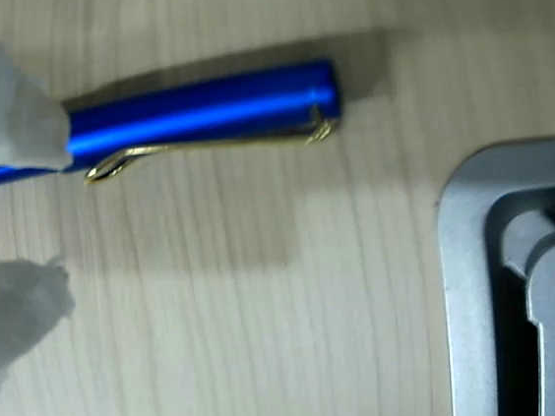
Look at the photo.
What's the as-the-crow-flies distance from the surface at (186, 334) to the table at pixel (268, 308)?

1.8cm

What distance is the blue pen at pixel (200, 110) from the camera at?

10.7cm

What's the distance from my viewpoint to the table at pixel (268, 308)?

10.8cm

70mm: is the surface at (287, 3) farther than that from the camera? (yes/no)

yes

